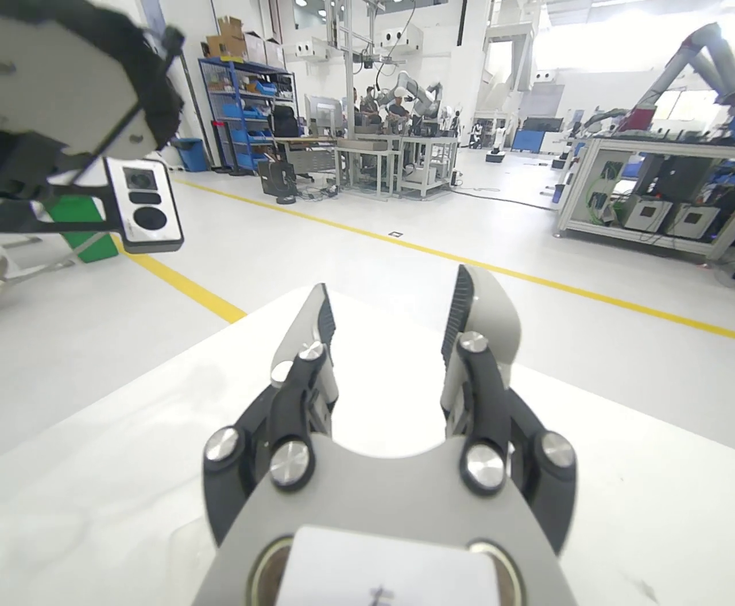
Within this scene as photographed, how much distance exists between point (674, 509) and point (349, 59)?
468.4 centimetres

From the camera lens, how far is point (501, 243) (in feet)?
8.127

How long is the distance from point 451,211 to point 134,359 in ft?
10.513

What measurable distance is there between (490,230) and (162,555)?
297.7cm

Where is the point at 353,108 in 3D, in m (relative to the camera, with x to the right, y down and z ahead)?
(-0.553, -2.666, 3.890)

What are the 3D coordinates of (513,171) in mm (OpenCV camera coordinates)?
(2575, -2333, 5326)

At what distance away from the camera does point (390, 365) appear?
35.5 cm

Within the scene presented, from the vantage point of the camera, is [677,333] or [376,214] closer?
[677,333]

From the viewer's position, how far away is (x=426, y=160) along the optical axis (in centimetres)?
359.5

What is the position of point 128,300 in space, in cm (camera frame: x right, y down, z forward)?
(-149.2, 9.6, 146.7)

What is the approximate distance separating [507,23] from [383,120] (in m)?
3.489

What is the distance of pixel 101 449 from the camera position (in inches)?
9.90

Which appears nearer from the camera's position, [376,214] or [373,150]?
[376,214]

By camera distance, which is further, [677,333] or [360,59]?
[360,59]

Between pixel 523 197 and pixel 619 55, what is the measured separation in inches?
131.82

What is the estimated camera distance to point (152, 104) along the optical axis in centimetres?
11.2

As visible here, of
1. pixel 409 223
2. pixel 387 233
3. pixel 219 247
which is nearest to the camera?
pixel 219 247

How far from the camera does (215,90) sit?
395.1 centimetres

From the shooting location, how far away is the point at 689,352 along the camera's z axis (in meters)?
1.319

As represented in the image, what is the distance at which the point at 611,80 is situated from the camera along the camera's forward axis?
4469 millimetres

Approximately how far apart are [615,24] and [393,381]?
7275 millimetres

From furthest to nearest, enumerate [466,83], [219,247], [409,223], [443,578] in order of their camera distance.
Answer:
[466,83] > [409,223] > [219,247] > [443,578]

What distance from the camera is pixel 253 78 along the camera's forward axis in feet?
13.620
